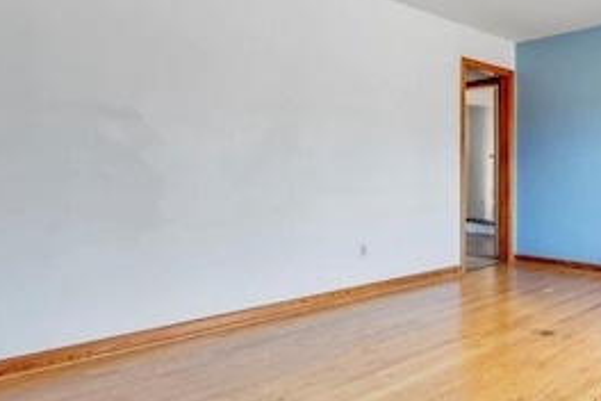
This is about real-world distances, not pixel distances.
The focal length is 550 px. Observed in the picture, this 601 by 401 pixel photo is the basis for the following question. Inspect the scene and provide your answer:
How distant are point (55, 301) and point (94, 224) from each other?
1.27 feet

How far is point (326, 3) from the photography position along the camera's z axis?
3795mm

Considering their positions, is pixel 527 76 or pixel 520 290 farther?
pixel 527 76

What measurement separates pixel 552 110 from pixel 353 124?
2.13 m

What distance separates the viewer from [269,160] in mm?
3595

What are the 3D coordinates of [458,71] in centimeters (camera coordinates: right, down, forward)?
(143, -115, 468)

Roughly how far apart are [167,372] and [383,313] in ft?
4.53

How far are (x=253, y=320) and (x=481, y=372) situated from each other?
1.53 meters

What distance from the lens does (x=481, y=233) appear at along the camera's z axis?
6998 millimetres

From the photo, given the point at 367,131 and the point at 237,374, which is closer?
the point at 237,374

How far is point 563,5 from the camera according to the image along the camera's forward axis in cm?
391

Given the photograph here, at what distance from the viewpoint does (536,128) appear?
4955 millimetres

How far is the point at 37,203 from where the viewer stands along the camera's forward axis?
2.89m

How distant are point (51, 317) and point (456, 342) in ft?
6.40

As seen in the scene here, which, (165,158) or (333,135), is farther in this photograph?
(333,135)

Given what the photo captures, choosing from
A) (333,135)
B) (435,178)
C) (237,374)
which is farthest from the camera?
(435,178)

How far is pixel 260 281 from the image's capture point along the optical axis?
3.57 meters

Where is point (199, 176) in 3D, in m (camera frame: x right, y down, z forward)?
(-0.51, -0.14, 3.33)

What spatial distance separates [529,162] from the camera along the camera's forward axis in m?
5.02

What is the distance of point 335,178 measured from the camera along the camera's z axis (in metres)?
3.92

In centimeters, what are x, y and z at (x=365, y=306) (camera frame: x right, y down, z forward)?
(48, 71, 379)

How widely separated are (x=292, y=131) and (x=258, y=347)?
138 centimetres

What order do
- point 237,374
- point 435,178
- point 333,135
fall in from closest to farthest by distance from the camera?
1. point 237,374
2. point 333,135
3. point 435,178
